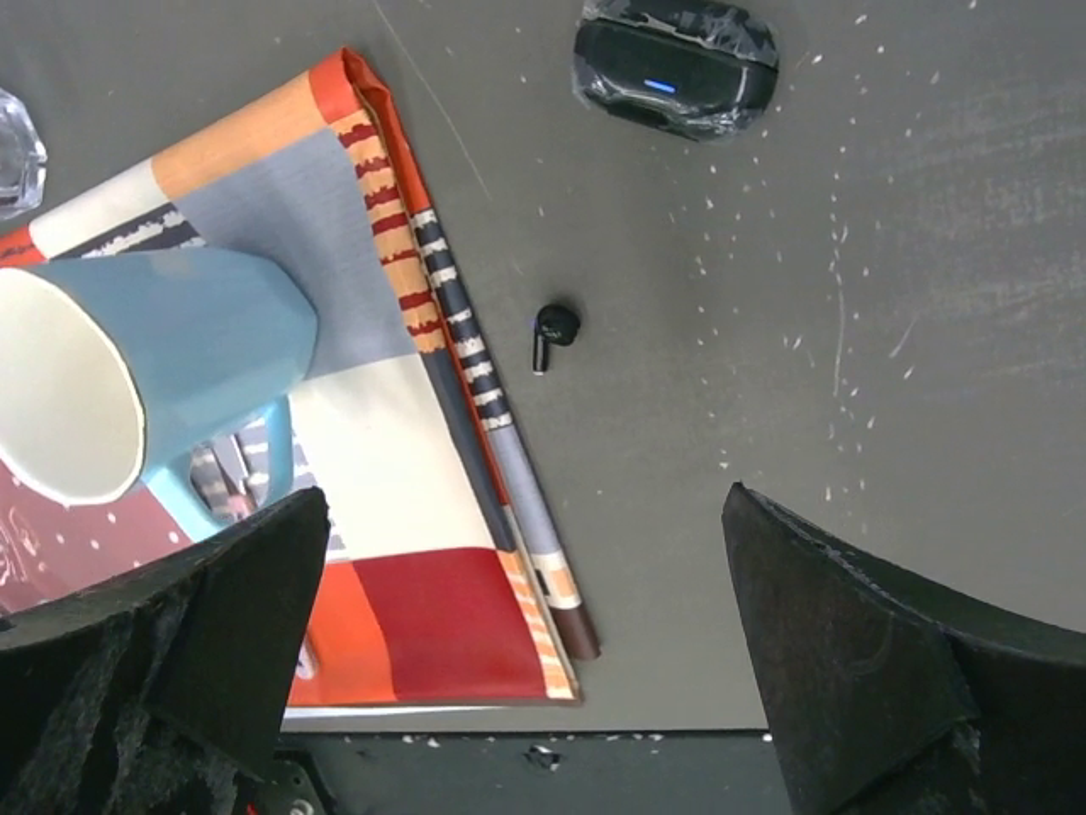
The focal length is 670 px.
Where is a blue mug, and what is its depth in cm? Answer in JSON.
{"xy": [141, 355], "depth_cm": 20.6}
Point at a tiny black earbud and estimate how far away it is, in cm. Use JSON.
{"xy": [555, 323], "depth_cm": 26.2}
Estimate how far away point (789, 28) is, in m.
0.21
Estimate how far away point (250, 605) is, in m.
0.11
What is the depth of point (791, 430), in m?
0.26
